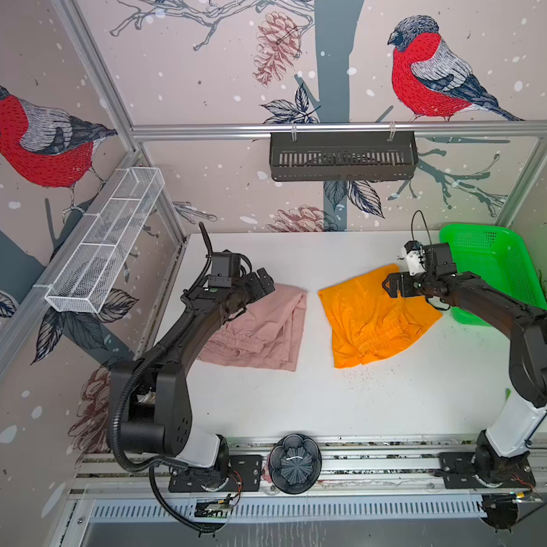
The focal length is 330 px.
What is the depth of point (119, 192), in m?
0.863
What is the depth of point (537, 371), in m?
0.486
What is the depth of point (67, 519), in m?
0.703
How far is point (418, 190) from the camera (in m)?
1.143
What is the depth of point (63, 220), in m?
0.736
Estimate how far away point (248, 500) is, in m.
0.713
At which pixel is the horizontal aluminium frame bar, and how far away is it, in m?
(141, 131), 0.929 m
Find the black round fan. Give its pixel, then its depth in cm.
(295, 460), 75.2 cm
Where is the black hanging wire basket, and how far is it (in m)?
(306, 159), 1.076 m
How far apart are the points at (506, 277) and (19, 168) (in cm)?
128.9
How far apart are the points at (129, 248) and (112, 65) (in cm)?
46.3
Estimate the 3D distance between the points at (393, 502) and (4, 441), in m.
0.755
